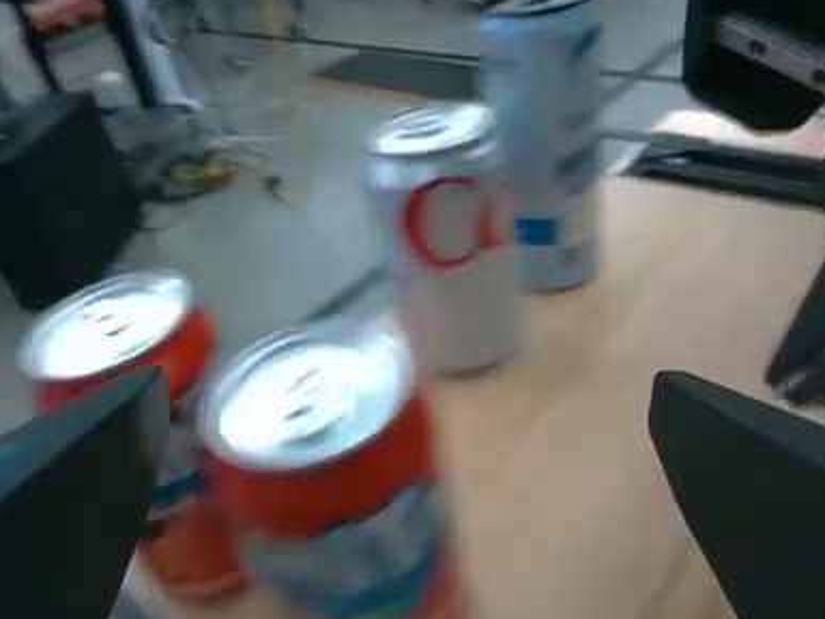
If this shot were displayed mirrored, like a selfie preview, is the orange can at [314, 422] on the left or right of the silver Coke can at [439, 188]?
Right
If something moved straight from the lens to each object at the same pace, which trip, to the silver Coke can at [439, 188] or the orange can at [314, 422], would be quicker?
The orange can
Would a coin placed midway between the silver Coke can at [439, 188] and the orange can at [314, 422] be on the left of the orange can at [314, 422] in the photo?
No
